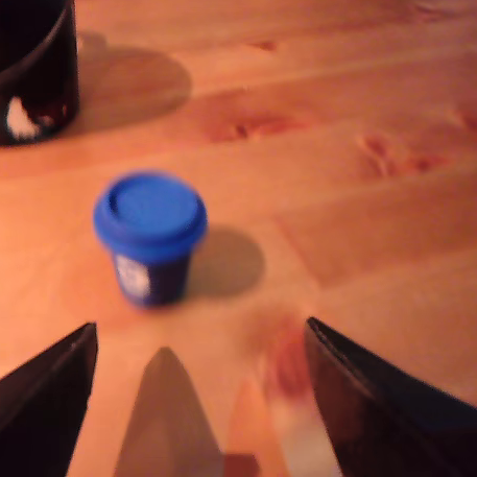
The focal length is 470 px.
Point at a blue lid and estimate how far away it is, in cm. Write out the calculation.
Location: (149, 218)
Edges: (101, 199), (202, 235)
Apparent size = √((202 − 101)² + (235 − 199)²) = 107 px
Real size ≈ 3.3 cm
Distance from the camera = focal length × real size ÷ apparent size = 470 × 3.3 ÷ 107 = 14.5 cm
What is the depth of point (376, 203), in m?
0.214
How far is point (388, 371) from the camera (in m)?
0.098
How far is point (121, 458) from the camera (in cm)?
13.7
